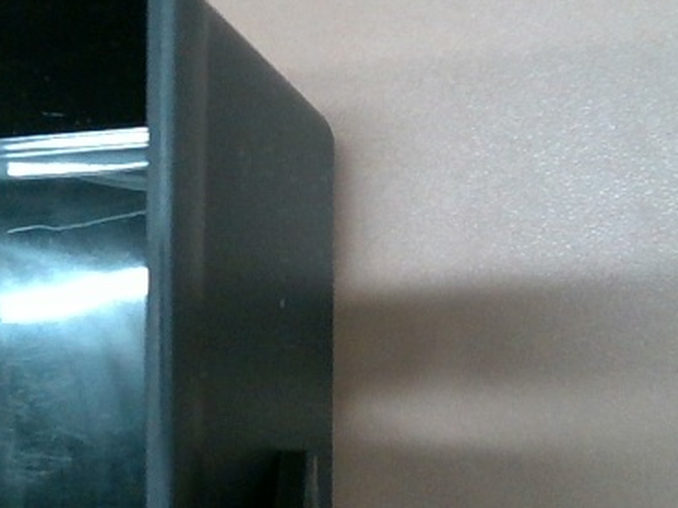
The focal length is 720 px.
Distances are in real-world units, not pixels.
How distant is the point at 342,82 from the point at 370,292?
2.63 inches

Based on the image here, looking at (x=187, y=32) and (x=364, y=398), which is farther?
(x=364, y=398)

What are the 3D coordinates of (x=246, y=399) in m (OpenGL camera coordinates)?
(-0.018, -0.028, -0.135)

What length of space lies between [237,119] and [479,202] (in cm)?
10.0

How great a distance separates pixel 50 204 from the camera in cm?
24.3

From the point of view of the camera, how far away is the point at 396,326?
8.72 inches

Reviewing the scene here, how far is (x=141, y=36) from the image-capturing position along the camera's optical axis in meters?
0.152

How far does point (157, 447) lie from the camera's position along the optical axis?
0.104 metres

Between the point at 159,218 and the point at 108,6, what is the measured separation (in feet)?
0.178

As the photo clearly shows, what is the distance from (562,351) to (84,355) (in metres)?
0.153

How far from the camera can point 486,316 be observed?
0.214 m

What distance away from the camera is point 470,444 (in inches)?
8.48

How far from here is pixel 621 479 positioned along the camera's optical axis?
8.00 inches

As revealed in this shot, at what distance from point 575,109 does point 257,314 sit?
0.389 feet

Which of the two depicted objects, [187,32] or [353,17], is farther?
[353,17]

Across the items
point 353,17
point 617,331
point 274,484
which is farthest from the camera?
point 353,17

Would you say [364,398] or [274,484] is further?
[364,398]

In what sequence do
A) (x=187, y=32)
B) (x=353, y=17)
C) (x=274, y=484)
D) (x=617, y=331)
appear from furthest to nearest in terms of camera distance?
(x=353, y=17)
(x=617, y=331)
(x=274, y=484)
(x=187, y=32)

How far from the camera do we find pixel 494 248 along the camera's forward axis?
0.213 metres

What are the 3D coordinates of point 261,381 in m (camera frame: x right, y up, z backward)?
(-0.016, -0.026, -0.145)

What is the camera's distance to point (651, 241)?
0.665ft

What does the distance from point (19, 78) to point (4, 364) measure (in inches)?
4.49

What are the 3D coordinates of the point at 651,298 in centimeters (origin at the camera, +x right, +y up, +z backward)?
(8.7, -1.2, -20.2)
